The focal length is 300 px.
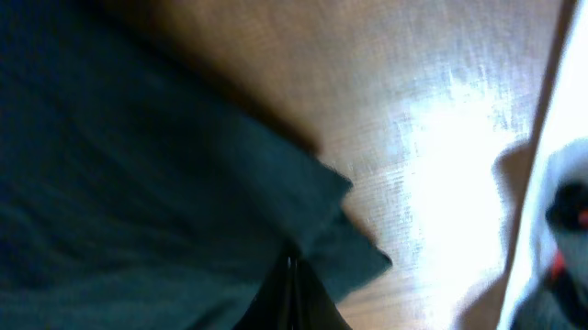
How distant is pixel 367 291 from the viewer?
0.14m

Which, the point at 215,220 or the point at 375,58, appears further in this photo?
the point at 215,220

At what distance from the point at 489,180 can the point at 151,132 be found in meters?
0.12

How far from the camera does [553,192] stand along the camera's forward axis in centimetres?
10.4

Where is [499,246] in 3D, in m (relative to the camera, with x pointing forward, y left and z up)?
(0.124, -0.088, -0.035)

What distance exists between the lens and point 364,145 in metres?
0.10

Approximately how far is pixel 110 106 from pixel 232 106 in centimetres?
3.7

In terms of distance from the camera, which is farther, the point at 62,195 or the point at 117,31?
the point at 62,195

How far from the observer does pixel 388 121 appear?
0.302 ft

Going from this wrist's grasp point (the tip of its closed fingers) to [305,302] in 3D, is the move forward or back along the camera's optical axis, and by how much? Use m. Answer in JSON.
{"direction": "back", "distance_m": 0.031}

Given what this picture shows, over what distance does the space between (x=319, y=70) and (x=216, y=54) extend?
1.12 inches

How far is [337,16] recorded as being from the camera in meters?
0.08

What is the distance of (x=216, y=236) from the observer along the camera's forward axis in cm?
11.1

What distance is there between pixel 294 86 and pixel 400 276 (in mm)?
100

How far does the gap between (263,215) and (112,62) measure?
0.07 metres

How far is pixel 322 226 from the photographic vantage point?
11.0cm

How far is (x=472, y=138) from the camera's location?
96 mm

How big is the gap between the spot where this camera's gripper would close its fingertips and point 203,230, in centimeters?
3.7

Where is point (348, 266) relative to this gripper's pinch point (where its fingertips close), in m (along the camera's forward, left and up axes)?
(0.027, -0.024, -0.007)

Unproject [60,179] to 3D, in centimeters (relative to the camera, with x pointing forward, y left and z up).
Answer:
(9.9, 7.8, -0.5)

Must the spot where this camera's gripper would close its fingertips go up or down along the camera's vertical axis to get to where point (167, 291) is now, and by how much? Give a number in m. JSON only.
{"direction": "down", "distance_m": 0.019}

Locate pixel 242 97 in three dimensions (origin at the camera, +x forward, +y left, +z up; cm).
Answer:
(8.7, 1.4, 1.9)

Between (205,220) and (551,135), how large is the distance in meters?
0.12

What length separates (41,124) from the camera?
9.0 centimetres
